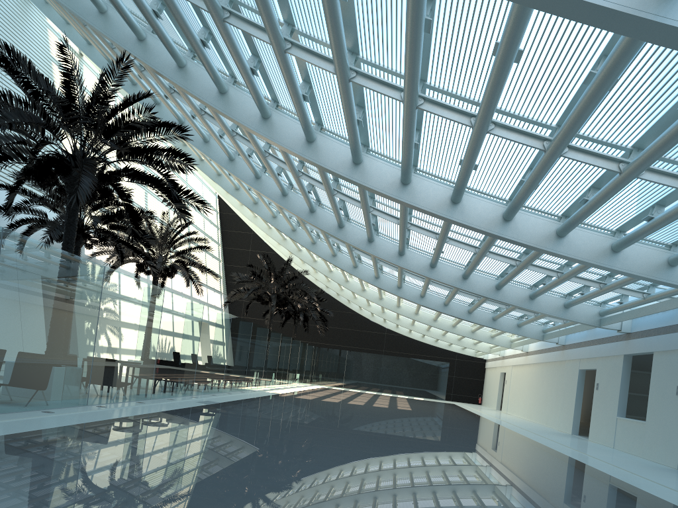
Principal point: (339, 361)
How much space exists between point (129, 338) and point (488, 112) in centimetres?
860

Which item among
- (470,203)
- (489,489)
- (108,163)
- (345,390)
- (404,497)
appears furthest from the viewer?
(345,390)

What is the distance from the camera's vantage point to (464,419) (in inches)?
854

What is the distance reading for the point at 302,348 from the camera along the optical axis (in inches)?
1353

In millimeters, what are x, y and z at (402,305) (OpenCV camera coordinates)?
(3152, -2735, 28477)

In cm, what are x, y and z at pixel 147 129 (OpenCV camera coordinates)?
(-377, -456, 1134)

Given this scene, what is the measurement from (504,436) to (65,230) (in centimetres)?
1208

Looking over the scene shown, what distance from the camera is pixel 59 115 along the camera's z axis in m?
10.6

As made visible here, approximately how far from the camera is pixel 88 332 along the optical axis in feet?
34.6

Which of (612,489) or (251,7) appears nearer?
(251,7)

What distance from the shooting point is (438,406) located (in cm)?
3069

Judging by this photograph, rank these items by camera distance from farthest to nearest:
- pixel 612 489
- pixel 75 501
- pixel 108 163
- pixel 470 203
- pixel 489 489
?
pixel 108 163 > pixel 470 203 > pixel 612 489 > pixel 489 489 > pixel 75 501

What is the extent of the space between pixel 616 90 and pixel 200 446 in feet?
21.7

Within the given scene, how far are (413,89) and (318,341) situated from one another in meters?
34.8

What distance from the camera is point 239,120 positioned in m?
10.7

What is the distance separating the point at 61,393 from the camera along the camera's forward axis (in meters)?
9.94

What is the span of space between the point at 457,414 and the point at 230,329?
35.9ft

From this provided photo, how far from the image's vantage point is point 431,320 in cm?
2832

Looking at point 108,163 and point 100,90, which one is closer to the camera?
point 100,90

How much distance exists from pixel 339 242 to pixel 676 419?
11.6 metres

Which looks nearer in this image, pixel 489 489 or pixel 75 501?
pixel 75 501

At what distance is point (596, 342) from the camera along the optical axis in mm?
18418

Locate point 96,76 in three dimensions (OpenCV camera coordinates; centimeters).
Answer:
(-1060, -1245, 2521)
